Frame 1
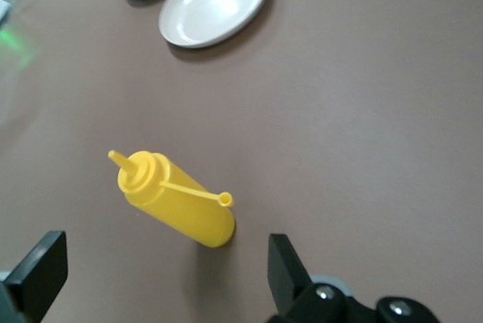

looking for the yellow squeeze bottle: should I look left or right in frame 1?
left
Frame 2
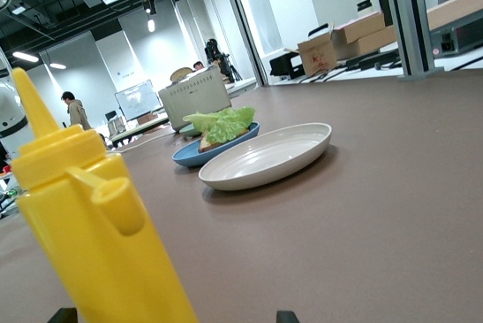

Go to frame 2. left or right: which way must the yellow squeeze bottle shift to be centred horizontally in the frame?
right
